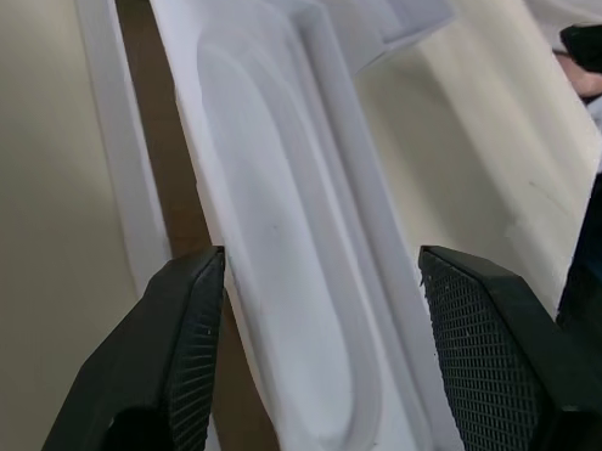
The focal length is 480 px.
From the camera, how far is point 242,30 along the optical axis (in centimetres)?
16.8

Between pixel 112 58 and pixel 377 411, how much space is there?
12.5cm

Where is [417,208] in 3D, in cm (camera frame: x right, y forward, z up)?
(5.2, 21.9, 0.8)

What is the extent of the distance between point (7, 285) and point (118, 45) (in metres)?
0.065

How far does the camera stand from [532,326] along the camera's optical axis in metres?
0.069

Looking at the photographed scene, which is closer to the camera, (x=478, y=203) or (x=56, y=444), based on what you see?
(x=56, y=444)

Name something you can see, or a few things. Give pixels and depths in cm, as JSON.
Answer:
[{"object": "white box", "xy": [122, 181], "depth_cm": 11.9}]

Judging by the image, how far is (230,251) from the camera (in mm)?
118

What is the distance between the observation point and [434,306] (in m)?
0.098

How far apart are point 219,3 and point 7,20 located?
0.067 m

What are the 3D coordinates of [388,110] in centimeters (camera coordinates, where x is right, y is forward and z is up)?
(4.2, 23.5, 5.6)

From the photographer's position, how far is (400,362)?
162 millimetres

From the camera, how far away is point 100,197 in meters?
0.118

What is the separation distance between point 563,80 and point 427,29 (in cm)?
37.1

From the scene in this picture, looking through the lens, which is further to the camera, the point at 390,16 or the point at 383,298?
the point at 390,16

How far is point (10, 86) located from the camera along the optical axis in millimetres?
113

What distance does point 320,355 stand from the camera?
0.141 meters

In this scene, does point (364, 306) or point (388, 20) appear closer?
point (364, 306)
